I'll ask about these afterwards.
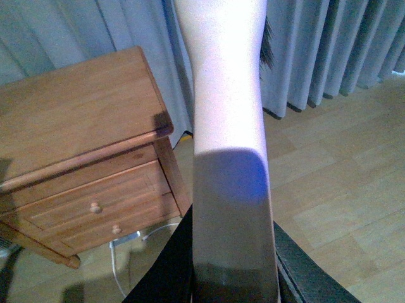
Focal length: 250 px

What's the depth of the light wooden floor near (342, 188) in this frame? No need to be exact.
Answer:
about 97 cm
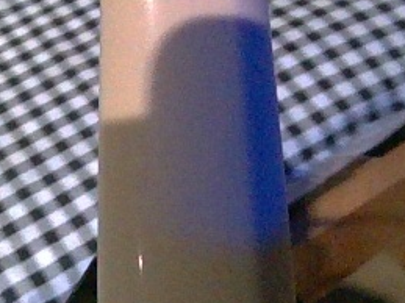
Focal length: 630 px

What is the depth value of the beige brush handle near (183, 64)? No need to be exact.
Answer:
about 8 cm
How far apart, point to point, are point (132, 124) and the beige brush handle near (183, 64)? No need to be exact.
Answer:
about 1 cm
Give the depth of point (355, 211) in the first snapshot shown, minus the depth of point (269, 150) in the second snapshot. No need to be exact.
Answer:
82 cm
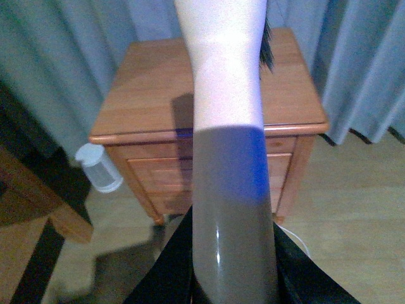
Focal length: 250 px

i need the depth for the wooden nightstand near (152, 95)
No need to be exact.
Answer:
about 54 cm
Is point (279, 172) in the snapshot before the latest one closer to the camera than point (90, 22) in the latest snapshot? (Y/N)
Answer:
Y
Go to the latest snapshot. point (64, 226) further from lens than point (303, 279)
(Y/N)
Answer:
Y
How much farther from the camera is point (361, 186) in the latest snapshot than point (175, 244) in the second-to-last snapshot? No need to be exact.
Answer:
71 cm
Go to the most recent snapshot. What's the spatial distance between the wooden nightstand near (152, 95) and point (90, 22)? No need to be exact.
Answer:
about 32 cm
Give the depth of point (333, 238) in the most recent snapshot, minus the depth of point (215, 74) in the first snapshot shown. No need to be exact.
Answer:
61 cm
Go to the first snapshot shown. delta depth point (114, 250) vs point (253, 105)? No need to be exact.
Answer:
about 80 cm
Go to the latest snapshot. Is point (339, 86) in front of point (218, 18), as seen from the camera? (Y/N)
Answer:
N
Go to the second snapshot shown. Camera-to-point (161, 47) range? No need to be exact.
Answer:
about 8 cm
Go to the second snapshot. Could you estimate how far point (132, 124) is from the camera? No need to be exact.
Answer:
about 8 cm
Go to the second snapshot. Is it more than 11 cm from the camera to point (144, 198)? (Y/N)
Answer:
N
